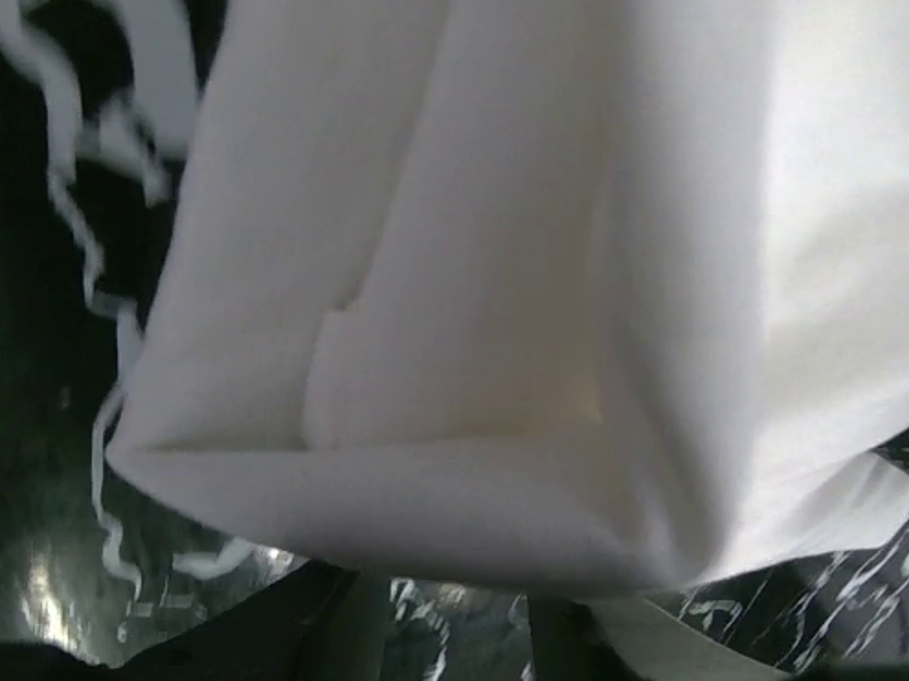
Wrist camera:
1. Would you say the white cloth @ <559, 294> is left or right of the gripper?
Right.
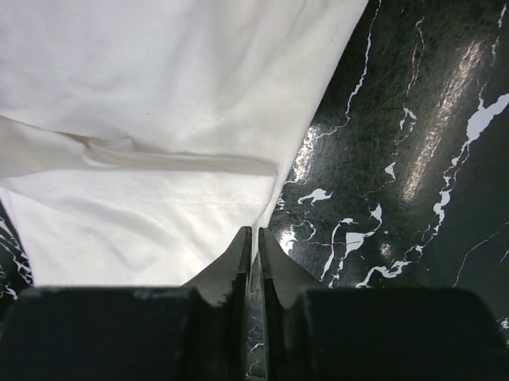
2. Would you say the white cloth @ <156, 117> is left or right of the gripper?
Left.
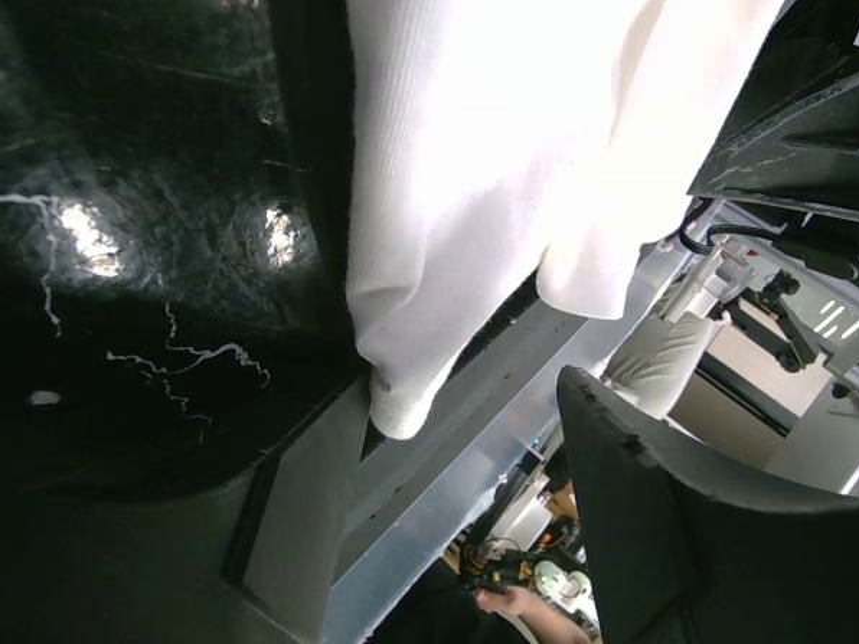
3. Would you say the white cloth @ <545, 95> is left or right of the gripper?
Right.
